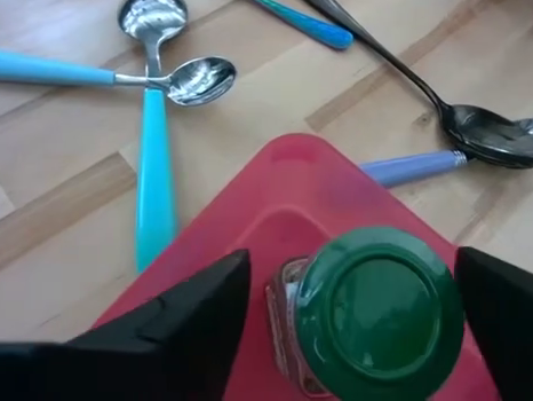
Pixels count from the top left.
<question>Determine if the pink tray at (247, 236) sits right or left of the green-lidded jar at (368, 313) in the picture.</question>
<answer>Left.</answer>
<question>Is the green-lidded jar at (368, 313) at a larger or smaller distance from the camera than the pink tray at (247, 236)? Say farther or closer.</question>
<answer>Closer.</answer>
